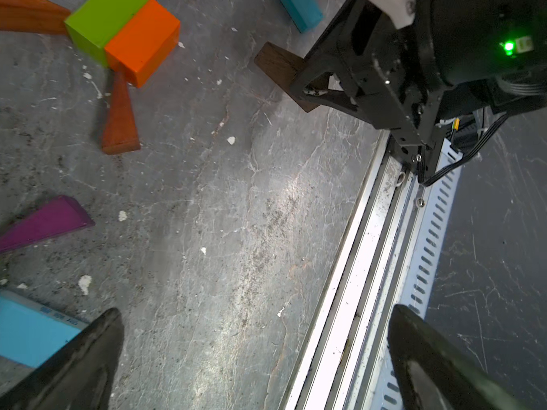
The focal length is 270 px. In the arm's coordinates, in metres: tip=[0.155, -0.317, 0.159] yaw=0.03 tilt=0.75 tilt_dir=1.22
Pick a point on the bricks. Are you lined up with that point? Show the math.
Bricks: pixel (118, 23)
Spot straight below the gripper: (200, 274)
Gap right in the picture: about -0.076 m
Gap up in the picture: about 0.181 m
Picture right, in the arm's axes = (cos(yaw), sin(yaw)) = (cos(0.03), sin(0.03)) = (1.000, 0.030)
Picture up, in the arm's axes = (-sin(yaw), cos(yaw)) = (-0.030, 1.000)
Move = gap right * picture right + gap up * picture up = -0.076 * (1.000, 0.030) + 0.181 * (-0.030, 1.000) = (-0.081, 0.179) m
Target = tip + move = (0.155, -0.317) + (-0.081, 0.179) = (0.074, -0.138) m
Length of the move = sqrt((-0.081)^2 + 0.179^2) = 0.196 m
Lined up (within 0.02 m)? 0.196 >= 0.02, so no
